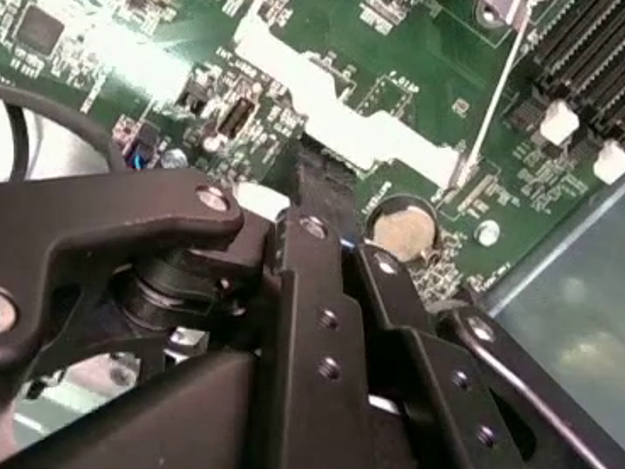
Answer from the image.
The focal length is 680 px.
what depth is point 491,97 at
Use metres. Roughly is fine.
0.20 m.
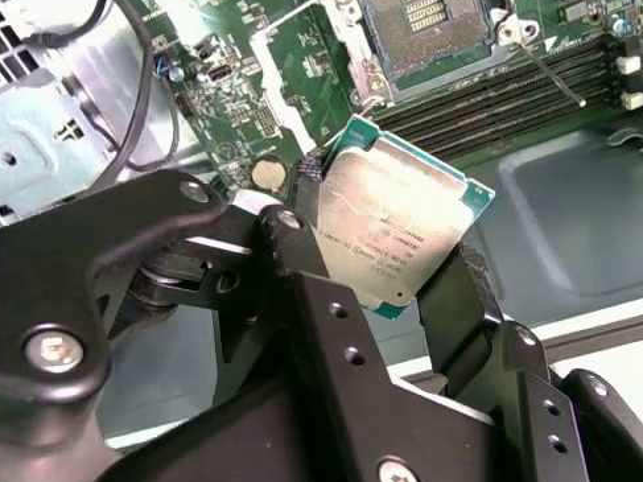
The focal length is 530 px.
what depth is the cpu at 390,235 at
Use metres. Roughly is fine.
0.15 m.
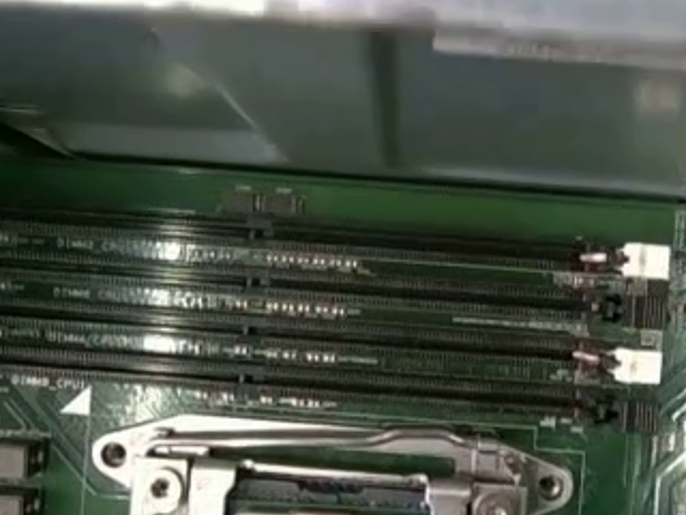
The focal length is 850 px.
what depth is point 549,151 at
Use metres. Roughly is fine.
0.13 m.
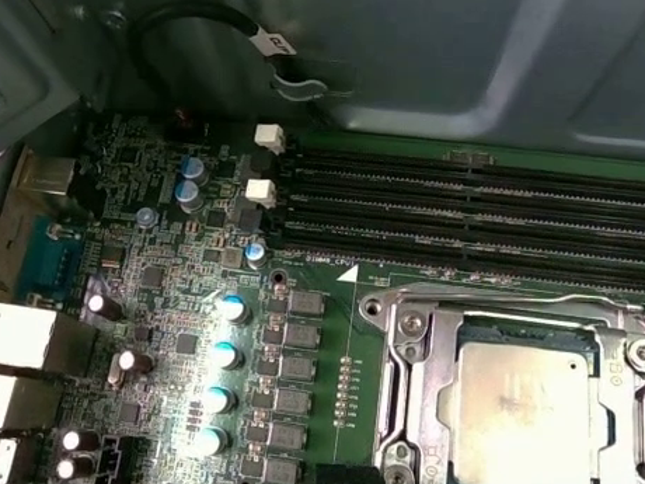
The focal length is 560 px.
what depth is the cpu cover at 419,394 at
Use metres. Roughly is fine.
0.17 m.
